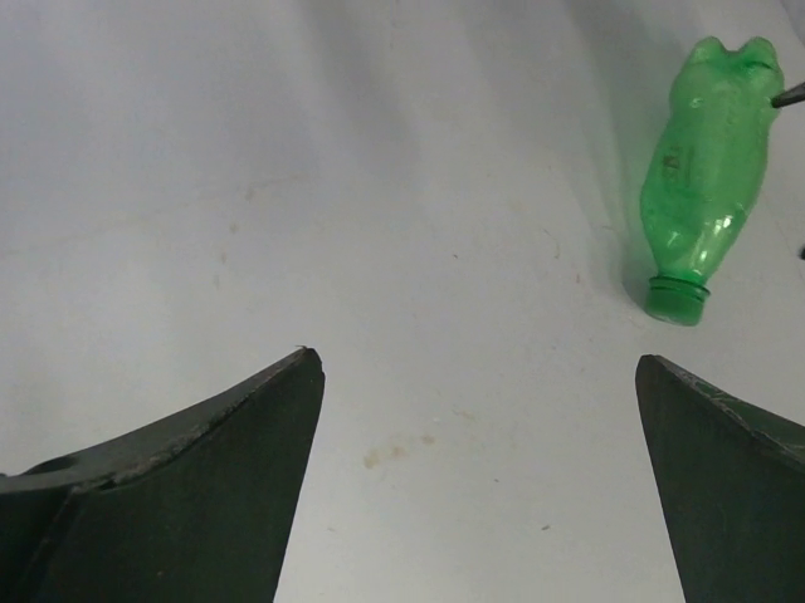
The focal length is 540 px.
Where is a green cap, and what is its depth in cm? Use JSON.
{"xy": [674, 304], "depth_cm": 29.1}
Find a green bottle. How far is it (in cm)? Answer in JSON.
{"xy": [708, 163], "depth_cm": 27.8}
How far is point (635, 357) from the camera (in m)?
0.303
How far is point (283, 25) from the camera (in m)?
0.288
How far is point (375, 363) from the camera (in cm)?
26.4
